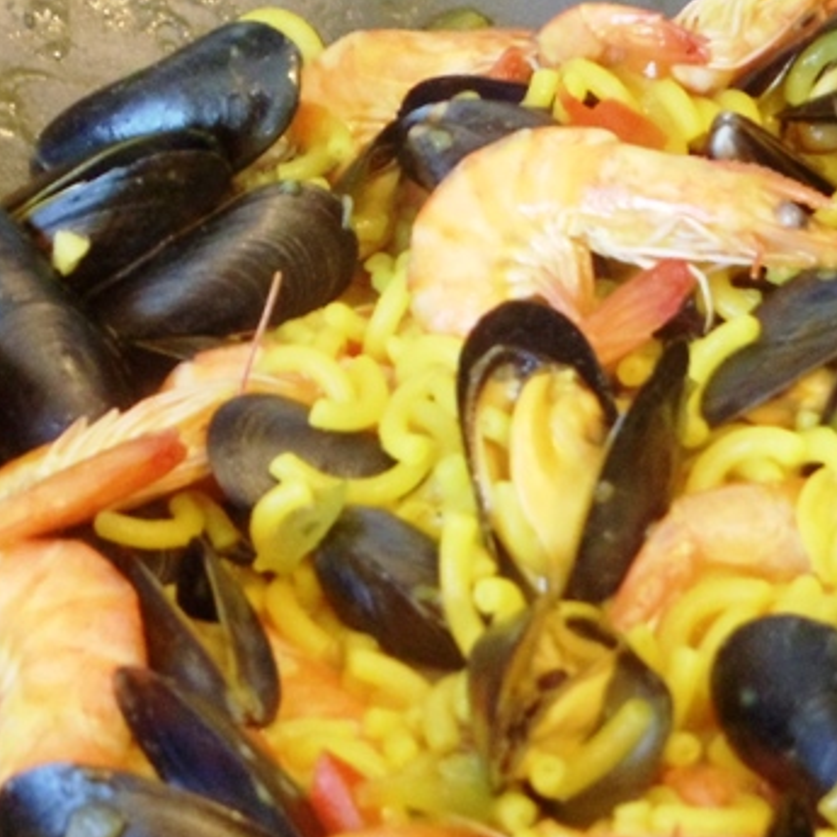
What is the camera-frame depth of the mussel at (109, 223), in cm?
58.5
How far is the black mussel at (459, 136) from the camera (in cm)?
64.0
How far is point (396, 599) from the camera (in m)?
0.502
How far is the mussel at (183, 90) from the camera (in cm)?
65.5
